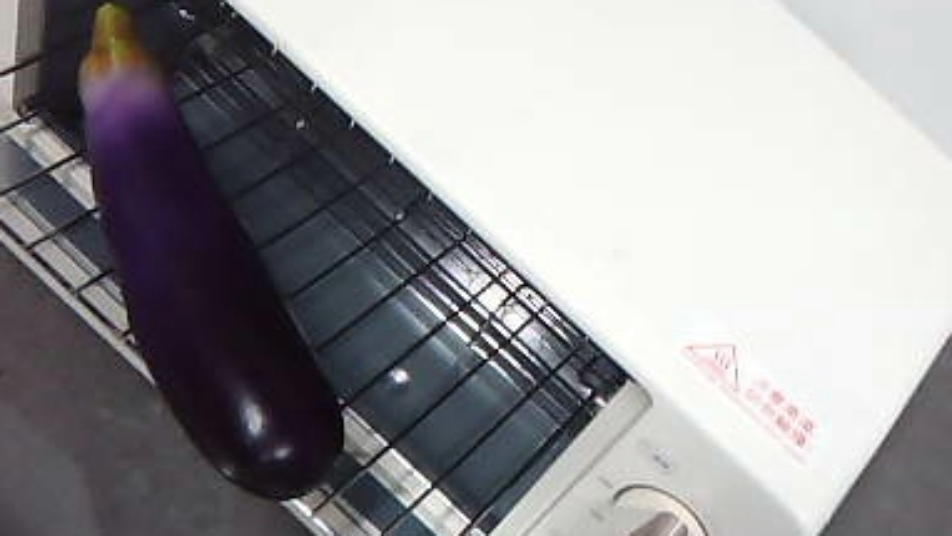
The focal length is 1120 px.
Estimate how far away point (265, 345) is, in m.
0.367
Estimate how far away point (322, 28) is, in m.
0.338
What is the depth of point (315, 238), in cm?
52.5
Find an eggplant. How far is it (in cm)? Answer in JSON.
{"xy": [235, 370], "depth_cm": 36.0}
